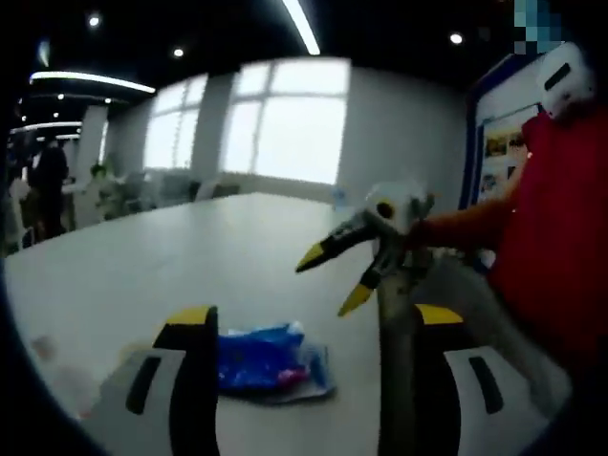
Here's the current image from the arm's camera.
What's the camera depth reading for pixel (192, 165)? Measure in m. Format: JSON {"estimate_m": 2.90}
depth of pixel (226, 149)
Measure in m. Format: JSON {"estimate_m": 2.73}
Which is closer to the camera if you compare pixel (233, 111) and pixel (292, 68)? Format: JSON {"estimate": "pixel (292, 68)"}
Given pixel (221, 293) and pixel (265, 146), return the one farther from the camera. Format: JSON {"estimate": "pixel (265, 146)"}
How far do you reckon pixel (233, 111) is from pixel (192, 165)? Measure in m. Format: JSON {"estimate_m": 1.12}
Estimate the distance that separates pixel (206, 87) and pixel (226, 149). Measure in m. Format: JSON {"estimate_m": 1.32}
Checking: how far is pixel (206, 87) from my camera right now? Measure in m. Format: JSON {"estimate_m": 2.55}
